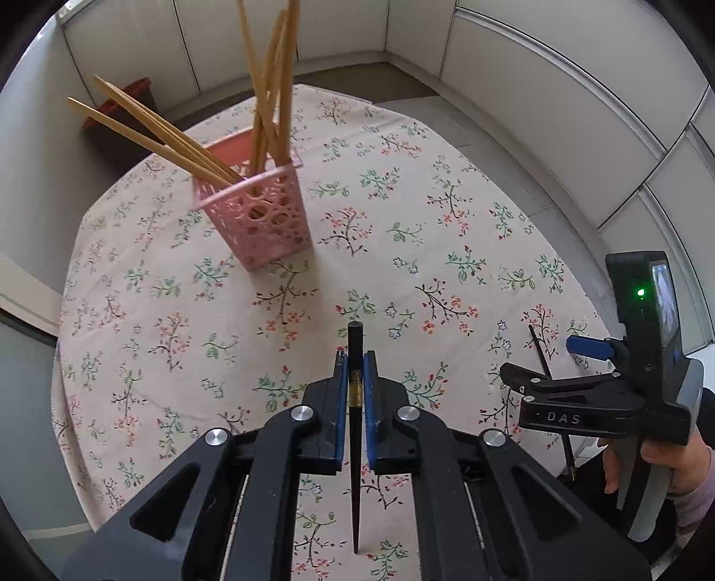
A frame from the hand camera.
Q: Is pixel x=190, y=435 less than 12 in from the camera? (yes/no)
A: yes
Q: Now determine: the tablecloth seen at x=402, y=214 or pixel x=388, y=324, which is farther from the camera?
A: tablecloth seen at x=402, y=214
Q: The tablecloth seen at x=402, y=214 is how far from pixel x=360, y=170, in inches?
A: 3
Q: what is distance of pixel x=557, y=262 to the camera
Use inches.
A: 10
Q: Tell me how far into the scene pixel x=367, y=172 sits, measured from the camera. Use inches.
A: 12
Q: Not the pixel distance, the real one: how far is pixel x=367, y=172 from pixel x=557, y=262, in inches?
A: 10
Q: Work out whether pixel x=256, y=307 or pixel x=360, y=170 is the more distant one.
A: pixel x=360, y=170
